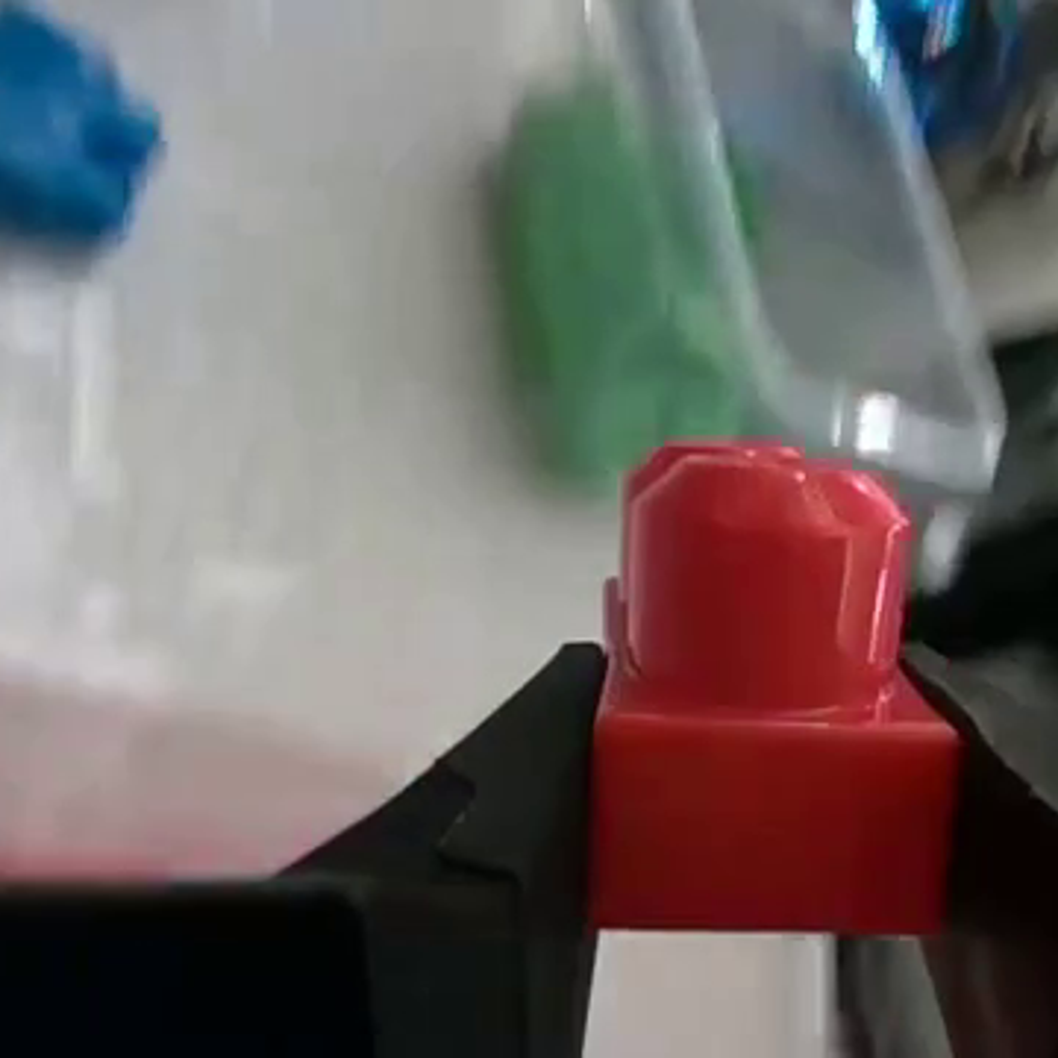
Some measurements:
Pushing the red block at [771, 745] to the blue block at [33, 142] moves it, in depth from the camera, farther
In the frame, the blue block at [33, 142] relative to the red block at [771, 745] is on the left.
